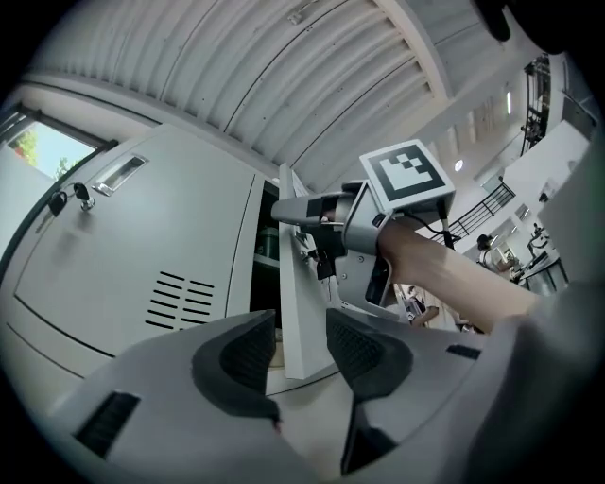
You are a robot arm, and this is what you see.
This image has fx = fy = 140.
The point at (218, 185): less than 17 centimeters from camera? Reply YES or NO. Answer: NO.
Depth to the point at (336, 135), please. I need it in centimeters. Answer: Around 114.6 centimeters.
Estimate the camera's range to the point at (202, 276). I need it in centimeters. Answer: Around 15.0 centimeters.
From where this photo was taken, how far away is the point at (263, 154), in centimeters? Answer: Around 121.9 centimeters.
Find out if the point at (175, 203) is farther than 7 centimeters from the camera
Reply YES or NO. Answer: YES.
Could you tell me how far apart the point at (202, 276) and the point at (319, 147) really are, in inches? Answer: Around 57.9 inches.
